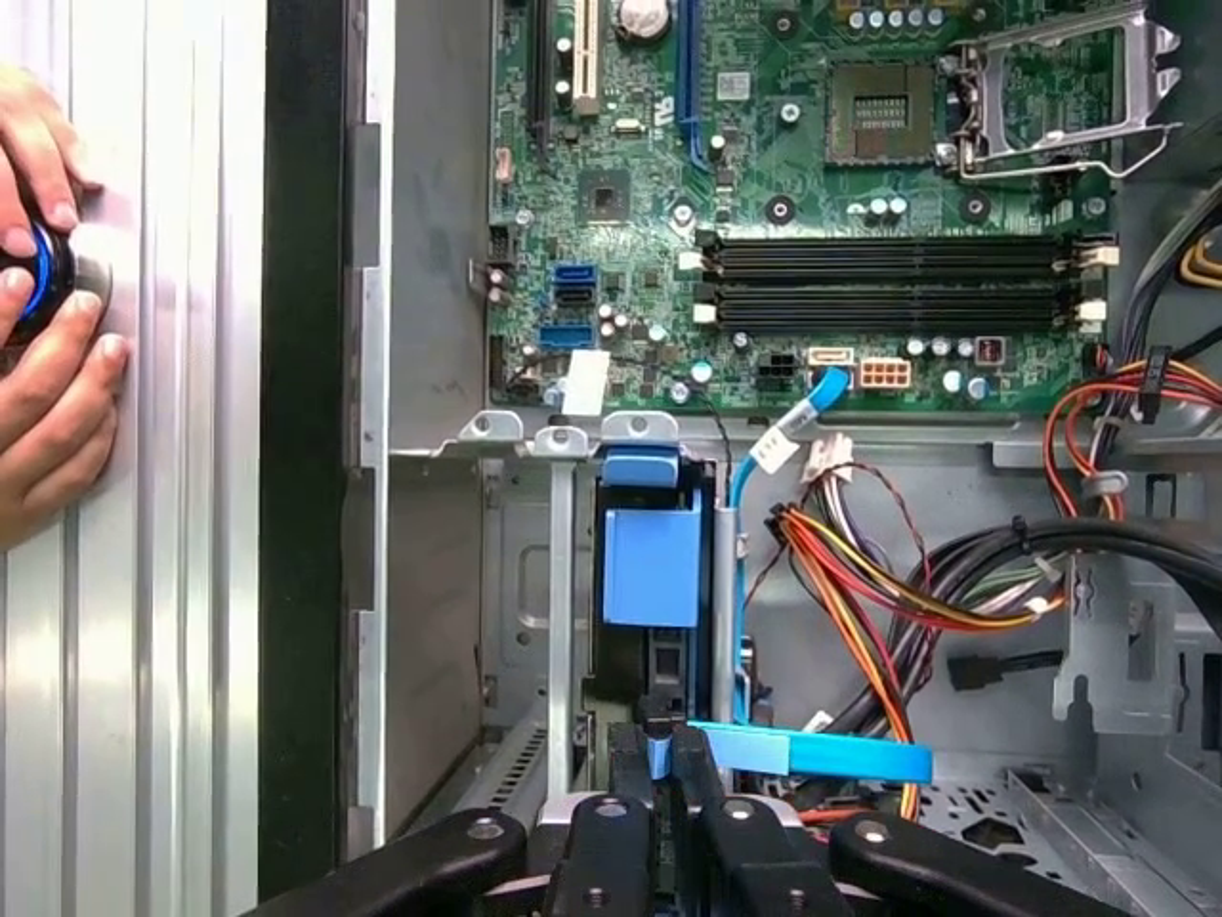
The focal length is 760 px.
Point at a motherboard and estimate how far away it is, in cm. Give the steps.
Pixel: (739, 205)
Edges: (491, 208), (1110, 208)
Size in the image = 1110 − 491 = 619 px
Real size ≈ 24.5 cm
Distance = focal length × real size ÷ size in the image = 760 × 24.5 ÷ 619 = 30.1 cm
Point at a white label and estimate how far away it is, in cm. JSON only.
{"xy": [592, 363], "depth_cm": 25.8}
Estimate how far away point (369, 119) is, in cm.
16.8
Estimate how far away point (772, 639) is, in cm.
32.1
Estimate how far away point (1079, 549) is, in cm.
24.7
